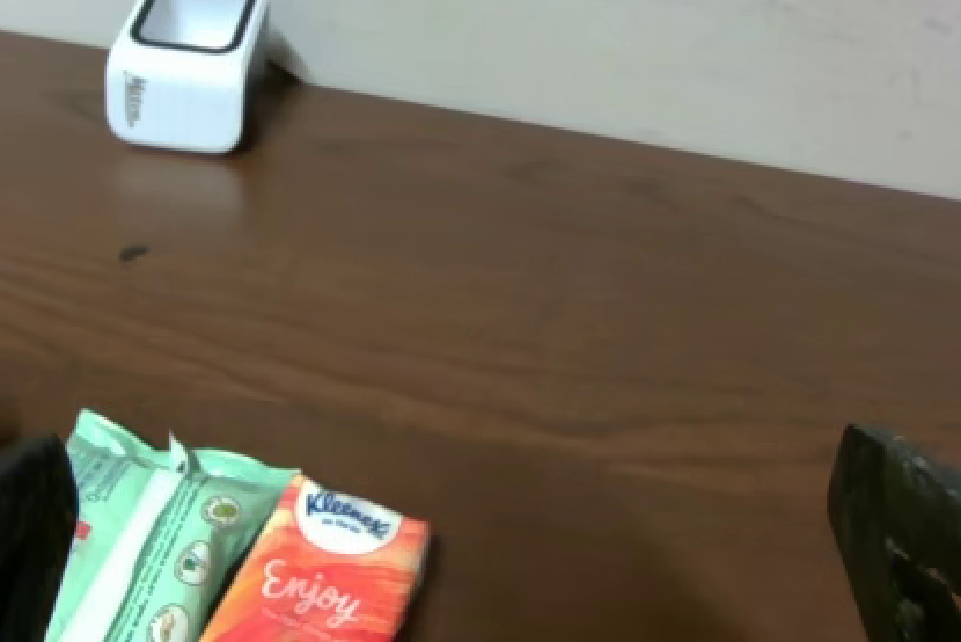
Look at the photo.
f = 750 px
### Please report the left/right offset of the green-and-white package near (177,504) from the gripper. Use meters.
0.083m left, more or less.

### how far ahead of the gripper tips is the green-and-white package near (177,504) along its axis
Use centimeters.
10.4cm from the fingertips.

